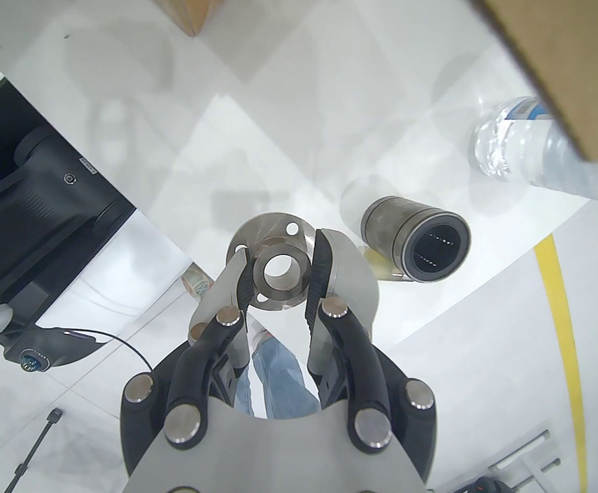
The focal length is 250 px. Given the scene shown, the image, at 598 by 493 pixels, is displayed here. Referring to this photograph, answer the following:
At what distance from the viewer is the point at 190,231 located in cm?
21.2

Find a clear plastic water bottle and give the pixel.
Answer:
(521, 130)

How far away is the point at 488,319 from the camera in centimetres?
116.1

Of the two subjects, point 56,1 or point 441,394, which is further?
point 441,394

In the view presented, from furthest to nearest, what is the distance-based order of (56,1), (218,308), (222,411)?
(56,1)
(218,308)
(222,411)

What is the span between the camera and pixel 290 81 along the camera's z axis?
0.612 feet

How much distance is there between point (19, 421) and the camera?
895mm

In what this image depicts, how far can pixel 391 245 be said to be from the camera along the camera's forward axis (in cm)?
18.8

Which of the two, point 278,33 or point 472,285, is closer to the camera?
point 278,33

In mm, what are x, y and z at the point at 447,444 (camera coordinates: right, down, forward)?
(800, 1076, 1409)

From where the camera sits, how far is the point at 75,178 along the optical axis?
0.439m

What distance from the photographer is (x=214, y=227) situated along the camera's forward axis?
215mm

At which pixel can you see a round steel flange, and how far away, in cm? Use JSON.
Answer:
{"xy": [268, 227], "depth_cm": 12.0}

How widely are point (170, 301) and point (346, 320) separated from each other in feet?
3.019

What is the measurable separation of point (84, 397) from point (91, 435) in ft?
0.702

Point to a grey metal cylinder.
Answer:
(416, 244)

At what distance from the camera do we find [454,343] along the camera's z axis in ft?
3.790

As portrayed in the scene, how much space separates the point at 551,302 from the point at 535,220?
1.405 m

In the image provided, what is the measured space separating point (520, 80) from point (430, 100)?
9.2cm

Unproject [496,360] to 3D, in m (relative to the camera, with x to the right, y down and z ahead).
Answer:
(0.955, 0.557, 1.270)
